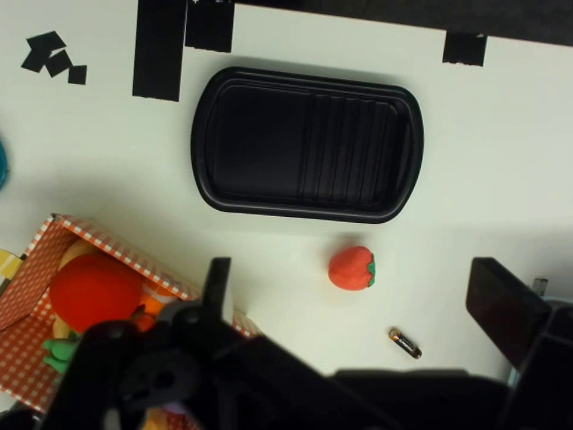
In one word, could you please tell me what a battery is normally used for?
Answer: Power
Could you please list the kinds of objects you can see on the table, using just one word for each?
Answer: Tray, strawberry, battery, box, tape
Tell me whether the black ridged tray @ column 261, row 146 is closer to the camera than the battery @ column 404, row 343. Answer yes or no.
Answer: Yes.
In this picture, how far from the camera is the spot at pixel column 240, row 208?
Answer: Around 48.1 cm.
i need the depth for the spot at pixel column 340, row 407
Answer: Around 7.6 cm.
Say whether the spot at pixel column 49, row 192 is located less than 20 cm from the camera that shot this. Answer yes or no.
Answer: No.
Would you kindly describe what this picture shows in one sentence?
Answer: A gripper is held over a white table with a black ridged tray, a toy strawberry, a small battery, pieces of black tape and a checkered box filled with colorful items.
